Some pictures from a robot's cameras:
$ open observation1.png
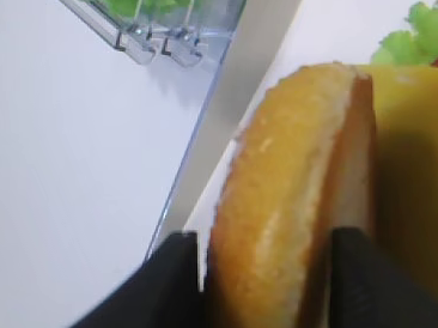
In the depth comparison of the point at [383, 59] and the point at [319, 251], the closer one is the point at [319, 251].
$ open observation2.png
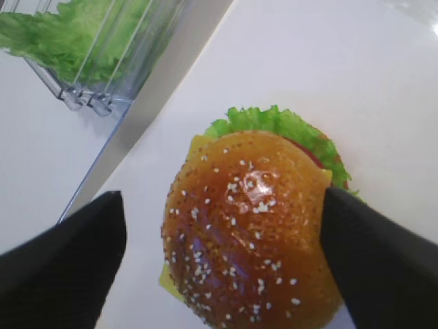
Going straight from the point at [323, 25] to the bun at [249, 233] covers 14.3 centimetres.
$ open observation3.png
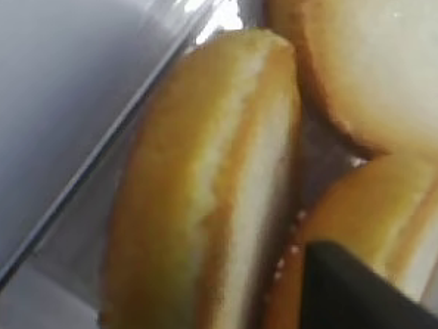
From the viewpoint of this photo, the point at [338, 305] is 10.4 centimetres away.
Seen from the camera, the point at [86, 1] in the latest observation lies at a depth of 18.7 centimetres.
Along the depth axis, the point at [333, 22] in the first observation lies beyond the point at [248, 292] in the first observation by 13.6 centimetres.
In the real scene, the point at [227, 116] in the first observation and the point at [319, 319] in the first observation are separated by 17.1 centimetres, point to point.
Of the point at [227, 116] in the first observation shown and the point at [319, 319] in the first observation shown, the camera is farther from the point at [227, 116] in the first observation shown.
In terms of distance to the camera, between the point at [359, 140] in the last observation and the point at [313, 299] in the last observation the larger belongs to the point at [359, 140] in the last observation.
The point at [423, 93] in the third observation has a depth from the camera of 20.2 centimetres.
